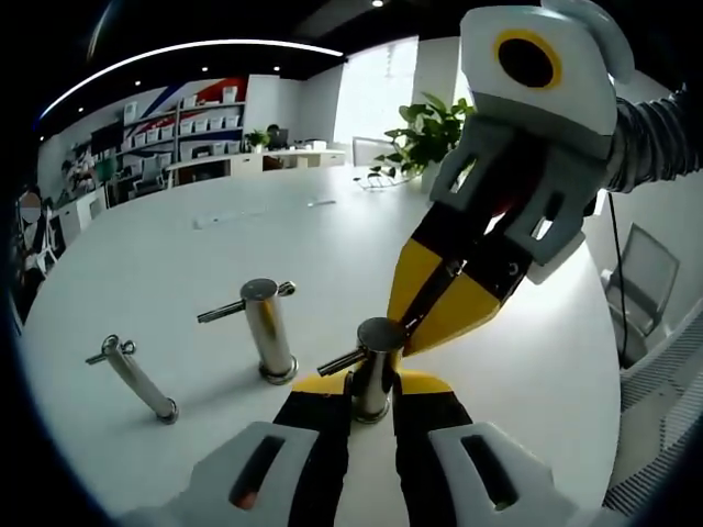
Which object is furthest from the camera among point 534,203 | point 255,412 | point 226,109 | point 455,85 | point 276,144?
point 226,109

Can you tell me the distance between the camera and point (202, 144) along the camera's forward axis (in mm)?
3323

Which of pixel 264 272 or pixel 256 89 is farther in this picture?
pixel 256 89

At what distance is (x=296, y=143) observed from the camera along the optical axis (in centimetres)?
343.2

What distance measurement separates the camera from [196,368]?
0.117 meters

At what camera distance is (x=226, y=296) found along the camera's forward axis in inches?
7.29

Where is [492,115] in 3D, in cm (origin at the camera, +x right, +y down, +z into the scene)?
(6.6, -8.0, 8.9)

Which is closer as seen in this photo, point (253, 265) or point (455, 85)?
point (253, 265)

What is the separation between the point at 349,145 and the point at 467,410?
4.283m

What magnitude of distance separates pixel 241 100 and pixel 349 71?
2.379 meters

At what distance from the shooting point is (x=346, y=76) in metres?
3.269

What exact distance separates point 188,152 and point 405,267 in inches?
206.51

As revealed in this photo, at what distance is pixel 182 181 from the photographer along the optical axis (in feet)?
10.608

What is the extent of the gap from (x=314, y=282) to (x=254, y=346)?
9.3 centimetres

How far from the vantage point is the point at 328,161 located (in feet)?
9.916

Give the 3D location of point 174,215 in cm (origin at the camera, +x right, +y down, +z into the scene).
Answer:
(-41.0, -11.3, 36.2)

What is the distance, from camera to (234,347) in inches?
5.55
